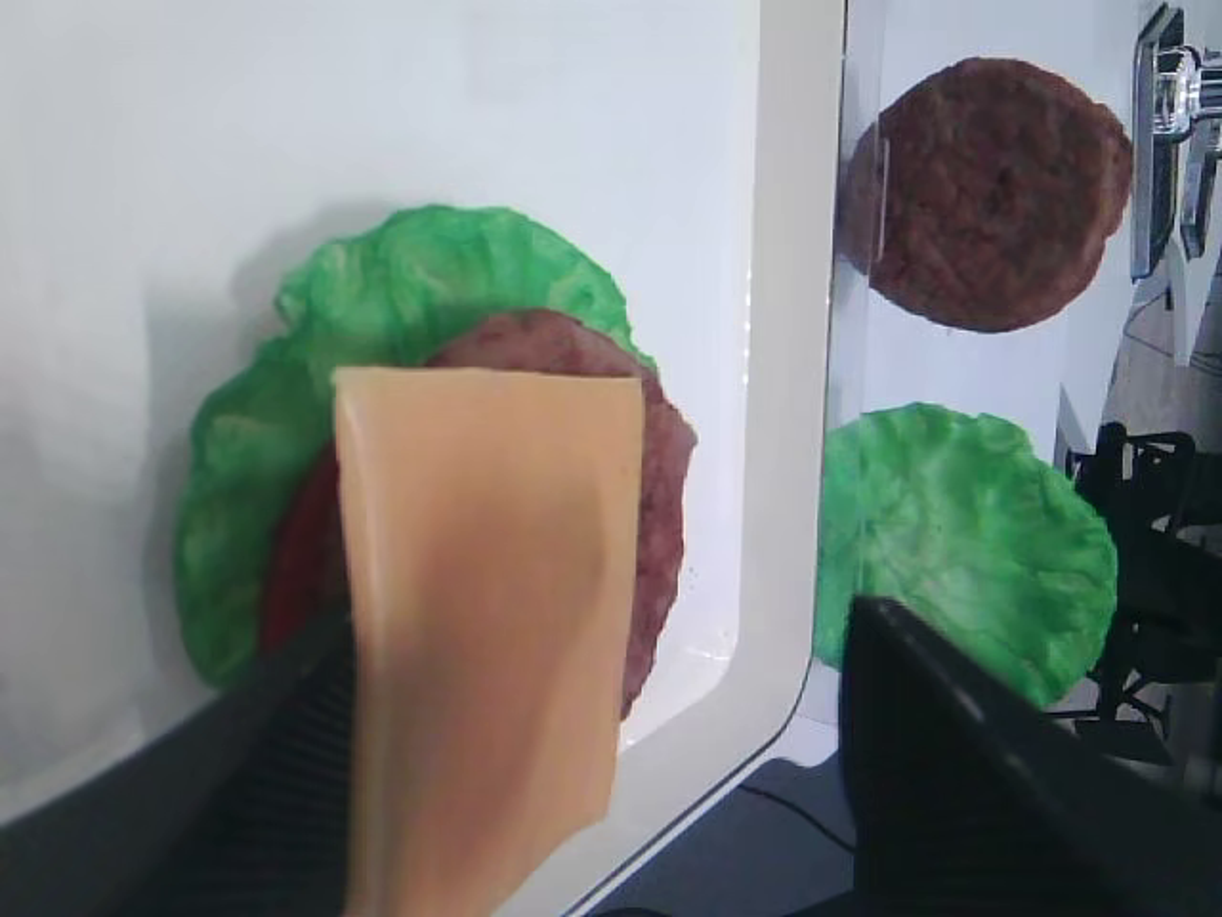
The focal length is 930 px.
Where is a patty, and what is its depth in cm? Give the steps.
Pixel: (986, 186)
Edges: (860, 141), (1105, 244)
Span in pixels = √((1105 − 860)² + (244 − 141)²) = 266 px
Physical span ≈ 8.1 cm
Distance = focal length × physical span ÷ span in pixels = 930 × 8.1 ÷ 266 = 28.3 cm
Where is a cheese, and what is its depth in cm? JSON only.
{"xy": [489, 486], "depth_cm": 13.0}
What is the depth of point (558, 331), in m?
0.163
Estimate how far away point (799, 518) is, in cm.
30.6
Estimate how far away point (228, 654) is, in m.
0.148
